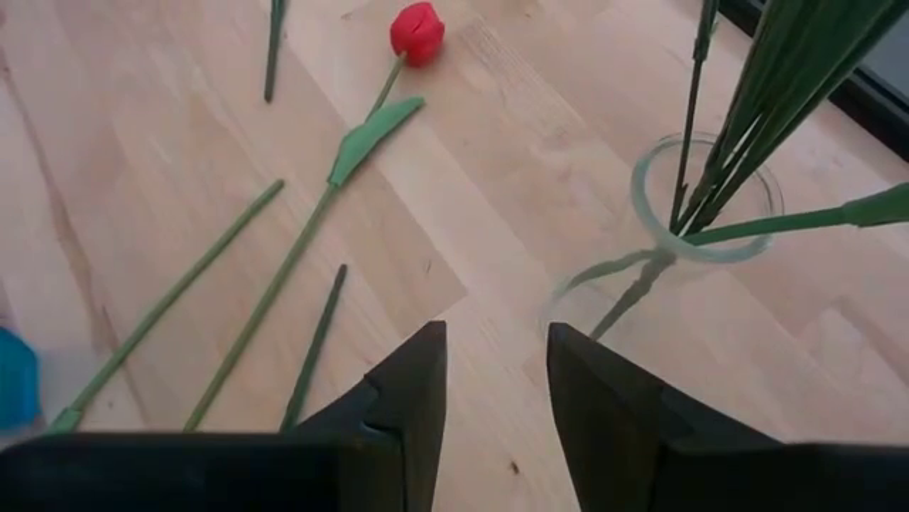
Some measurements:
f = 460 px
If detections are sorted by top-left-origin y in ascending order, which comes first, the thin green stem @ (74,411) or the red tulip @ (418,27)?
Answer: the red tulip
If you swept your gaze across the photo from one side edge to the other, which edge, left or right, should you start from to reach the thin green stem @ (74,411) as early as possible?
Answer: left
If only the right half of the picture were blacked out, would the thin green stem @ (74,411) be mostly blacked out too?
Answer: no
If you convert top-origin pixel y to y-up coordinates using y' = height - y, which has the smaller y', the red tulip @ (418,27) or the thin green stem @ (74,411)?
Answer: the thin green stem
